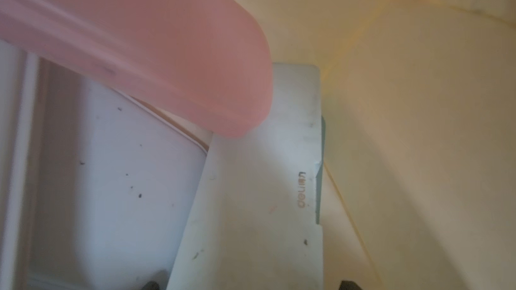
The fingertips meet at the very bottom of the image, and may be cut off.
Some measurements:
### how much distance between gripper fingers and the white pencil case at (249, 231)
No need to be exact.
1 inch

